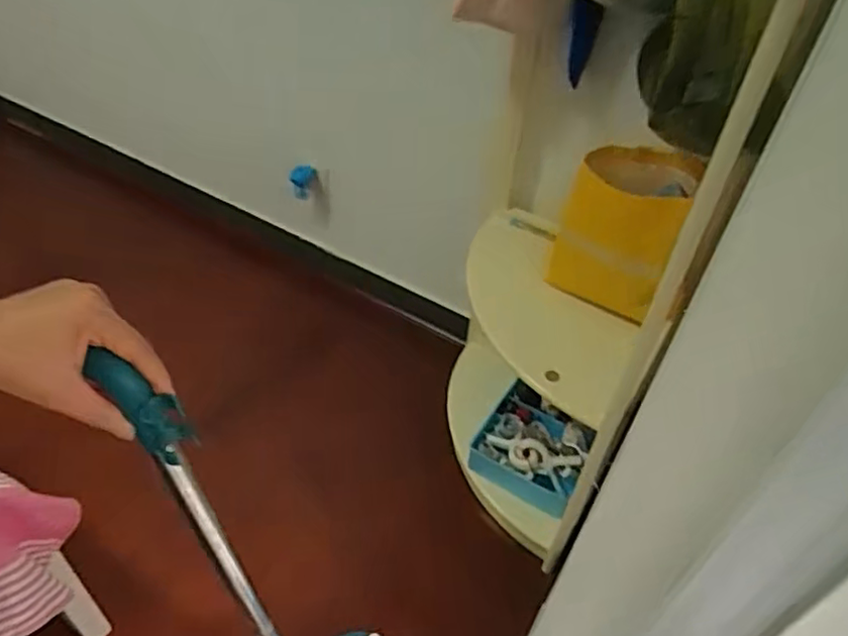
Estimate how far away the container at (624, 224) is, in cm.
108.2
